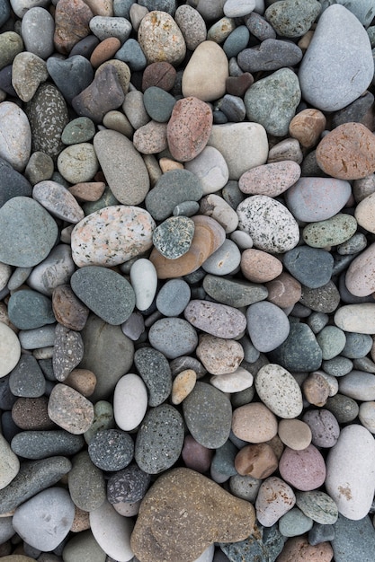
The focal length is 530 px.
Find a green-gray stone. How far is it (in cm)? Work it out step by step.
Position in the image: (273, 100)
Opposite edges: (263, 127), (287, 68)
Size in pixels = sqrt((287 - 263)^2 + (127 - 68)^2) = 64 px
True size ≈ 5.0 cm
Distance = focal length * true size / size in pixels = 530 * 5.0 / 64 = 41.4 cm
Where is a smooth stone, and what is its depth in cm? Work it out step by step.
Position in the image: (105, 355)
Opposite edges: (101, 319), (108, 396)
Size in pixels = sqrt((108 - 101)^2 + (396 - 319)^2) = 77 px
True size ≈ 6.1 cm
Distance = focal length * true size / size in pixels = 530 * 6.1 / 77 = 42.0 cm
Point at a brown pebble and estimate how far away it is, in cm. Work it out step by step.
Position in the image: (70, 409)
Opposite edges: (52, 389), (86, 430)
Size in pixels = sqrt((86 - 52)^2 + (430 - 389)^2) = 53 px
True size ≈ 4.0 cm
Distance = focal length * true size / size in pixels = 530 * 4.0 / 53 = 40.0 cm
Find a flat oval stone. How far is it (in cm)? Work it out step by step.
Position in the image: (111, 235)
Opposite edges: (72, 250), (153, 221)
Size in pixels = sqrt((153 - 72)^2 + (250 - 221)^2) = 86 px
True size ≈ 6.5 cm
Distance = focal length * true size / size in pixels = 530 * 6.5 / 86 = 40.1 cm
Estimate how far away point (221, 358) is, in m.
0.41
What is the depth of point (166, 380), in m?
0.41
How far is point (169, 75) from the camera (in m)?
0.41
